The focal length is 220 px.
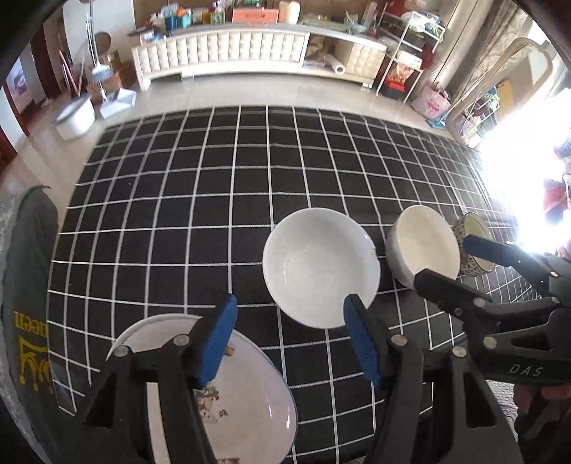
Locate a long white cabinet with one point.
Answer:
(221, 54)

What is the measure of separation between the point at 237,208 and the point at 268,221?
43mm

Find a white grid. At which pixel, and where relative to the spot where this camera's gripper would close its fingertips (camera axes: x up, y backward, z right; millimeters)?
[178,214], offset (66, -120, -138)

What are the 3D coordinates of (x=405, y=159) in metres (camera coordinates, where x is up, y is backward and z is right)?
(0.158, -0.366, 0.231)

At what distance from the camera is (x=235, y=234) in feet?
0.826

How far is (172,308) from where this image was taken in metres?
0.206

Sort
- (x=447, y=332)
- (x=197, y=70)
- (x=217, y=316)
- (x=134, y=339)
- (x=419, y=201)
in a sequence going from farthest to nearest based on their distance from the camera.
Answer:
(x=197, y=70) → (x=419, y=201) → (x=447, y=332) → (x=134, y=339) → (x=217, y=316)

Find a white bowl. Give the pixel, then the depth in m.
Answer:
(321, 268), 0.236 m

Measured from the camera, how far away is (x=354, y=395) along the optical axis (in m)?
0.193

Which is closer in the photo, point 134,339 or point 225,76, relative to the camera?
point 134,339

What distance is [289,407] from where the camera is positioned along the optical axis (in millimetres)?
151

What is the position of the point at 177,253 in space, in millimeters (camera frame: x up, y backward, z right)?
(-17, -230, -129)

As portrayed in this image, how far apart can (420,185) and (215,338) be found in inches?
15.91

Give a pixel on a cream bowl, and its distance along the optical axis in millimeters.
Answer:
(425, 246), 259 millimeters

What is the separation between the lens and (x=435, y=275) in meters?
0.102

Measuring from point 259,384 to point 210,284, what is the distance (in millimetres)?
117

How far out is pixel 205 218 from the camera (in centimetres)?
25.4

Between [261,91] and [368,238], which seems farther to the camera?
[261,91]

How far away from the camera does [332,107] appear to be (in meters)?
1.122

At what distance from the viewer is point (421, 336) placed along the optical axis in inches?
9.12

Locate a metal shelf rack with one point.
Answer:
(400, 44)

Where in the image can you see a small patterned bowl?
(471,232)

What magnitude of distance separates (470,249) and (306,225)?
16.5cm
